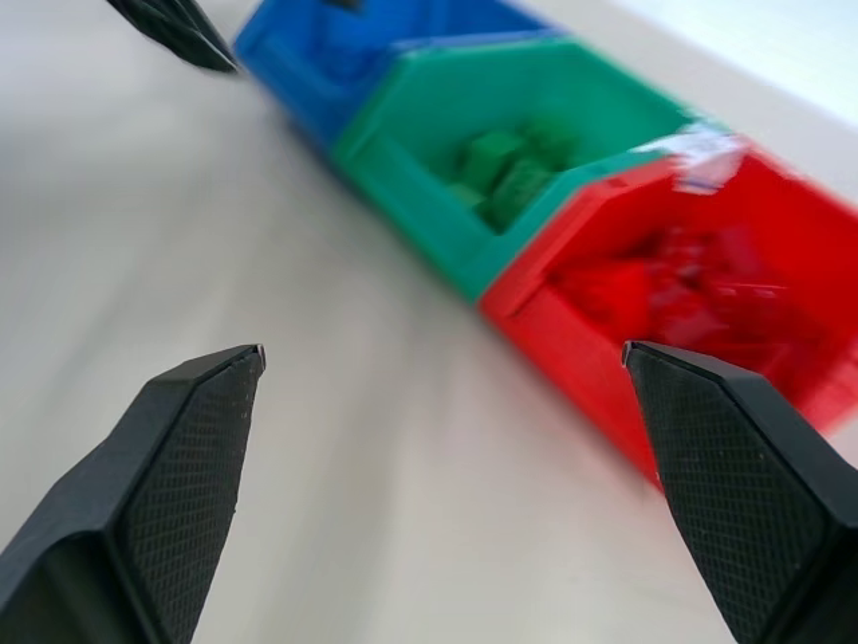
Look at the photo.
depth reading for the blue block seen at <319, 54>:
34cm
